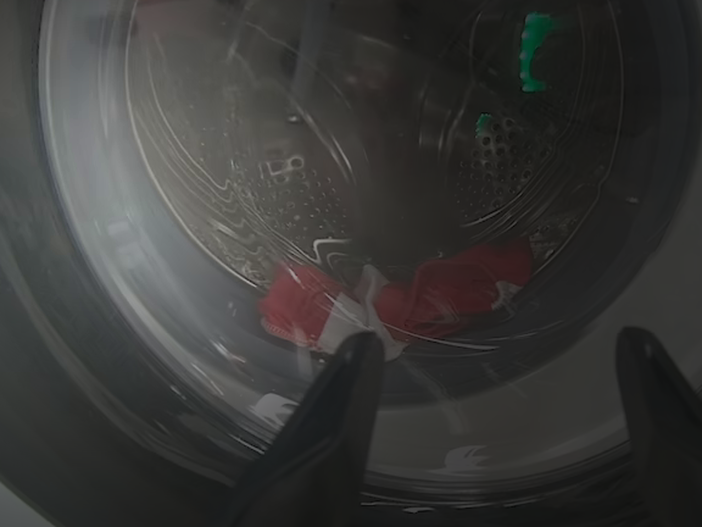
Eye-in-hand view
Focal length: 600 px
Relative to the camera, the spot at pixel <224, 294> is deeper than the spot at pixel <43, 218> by 6.2 centimeters.
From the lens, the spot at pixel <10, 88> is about 29.5 centimeters away.
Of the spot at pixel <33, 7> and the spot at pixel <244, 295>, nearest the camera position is the spot at pixel <33, 7>.
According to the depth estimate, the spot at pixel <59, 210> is 32.3 centimeters from the camera.
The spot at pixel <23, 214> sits 31.3 centimeters from the camera.
